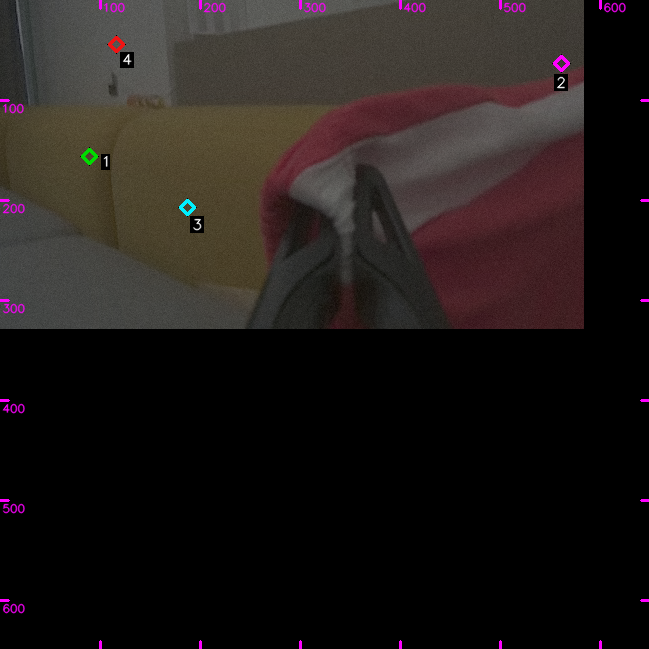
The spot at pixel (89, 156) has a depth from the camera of 1.52 m.
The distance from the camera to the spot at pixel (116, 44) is 2.07 m.
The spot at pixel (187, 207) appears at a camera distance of 1.09 m.
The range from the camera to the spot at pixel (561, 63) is 0.74 m.
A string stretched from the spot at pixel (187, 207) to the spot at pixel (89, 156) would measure 0.59 m.
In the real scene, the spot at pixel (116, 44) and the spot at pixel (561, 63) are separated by 1.80 m, point to point.
